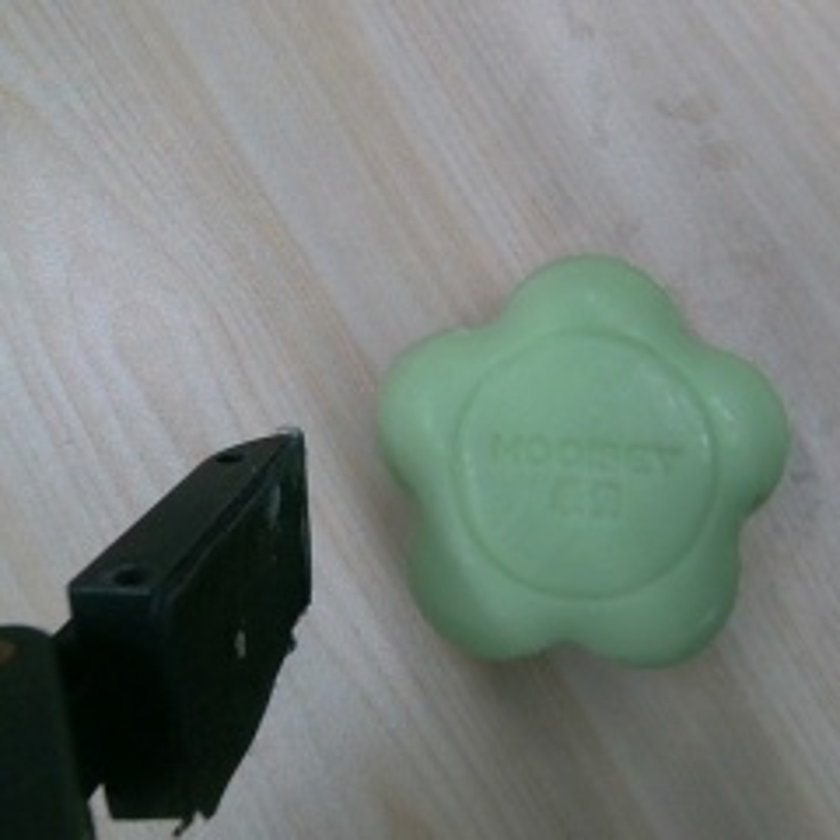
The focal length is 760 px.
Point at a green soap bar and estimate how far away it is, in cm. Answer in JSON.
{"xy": [582, 435], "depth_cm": 11.1}
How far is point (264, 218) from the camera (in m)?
0.148
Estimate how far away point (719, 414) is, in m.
0.113
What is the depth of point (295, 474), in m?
0.091
